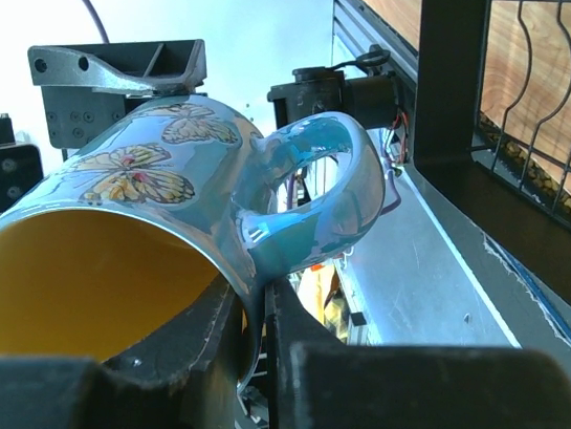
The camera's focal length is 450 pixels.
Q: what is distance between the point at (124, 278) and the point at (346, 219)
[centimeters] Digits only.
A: 8.7
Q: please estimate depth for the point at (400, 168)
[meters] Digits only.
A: 0.581
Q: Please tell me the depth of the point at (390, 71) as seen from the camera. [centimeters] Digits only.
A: 54.6
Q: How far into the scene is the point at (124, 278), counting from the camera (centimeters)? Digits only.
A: 16.6
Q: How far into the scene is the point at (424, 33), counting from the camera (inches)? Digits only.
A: 12.9
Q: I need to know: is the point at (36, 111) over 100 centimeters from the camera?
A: No
